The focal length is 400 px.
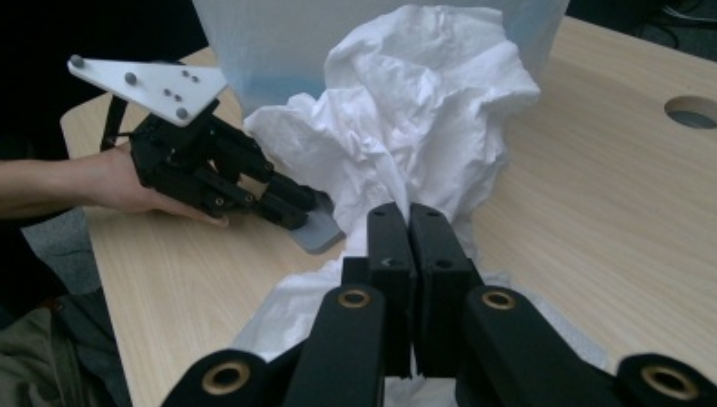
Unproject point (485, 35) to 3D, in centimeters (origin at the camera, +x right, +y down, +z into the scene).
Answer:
(4.8, -6.4, 14.9)

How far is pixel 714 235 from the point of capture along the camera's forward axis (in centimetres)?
27.6

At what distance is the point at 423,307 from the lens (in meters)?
0.078

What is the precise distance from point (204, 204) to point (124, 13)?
3.040 ft

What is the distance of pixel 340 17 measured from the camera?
183 mm

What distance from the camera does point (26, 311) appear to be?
1.746ft

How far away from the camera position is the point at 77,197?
322mm

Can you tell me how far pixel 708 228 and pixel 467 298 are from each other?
1.034 ft

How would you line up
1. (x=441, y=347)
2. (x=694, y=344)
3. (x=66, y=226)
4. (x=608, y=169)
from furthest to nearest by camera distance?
(x=66, y=226) > (x=608, y=169) > (x=694, y=344) > (x=441, y=347)

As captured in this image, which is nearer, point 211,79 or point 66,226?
point 211,79

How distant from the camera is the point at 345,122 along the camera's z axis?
0.426 feet

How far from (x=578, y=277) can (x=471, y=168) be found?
19.6 cm

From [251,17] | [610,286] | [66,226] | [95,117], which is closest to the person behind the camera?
[251,17]

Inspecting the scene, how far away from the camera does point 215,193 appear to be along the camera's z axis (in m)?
0.297

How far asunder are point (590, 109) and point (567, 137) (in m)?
0.048

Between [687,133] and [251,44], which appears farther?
[687,133]

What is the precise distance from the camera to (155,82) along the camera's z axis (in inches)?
9.69

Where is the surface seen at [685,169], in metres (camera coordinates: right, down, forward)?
(0.266, -0.027, 0.316)

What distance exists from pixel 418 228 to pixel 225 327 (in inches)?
9.72

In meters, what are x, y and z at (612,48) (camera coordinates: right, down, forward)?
(0.286, -0.174, 0.438)

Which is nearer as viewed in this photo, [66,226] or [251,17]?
[251,17]

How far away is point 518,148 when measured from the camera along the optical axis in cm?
36.3
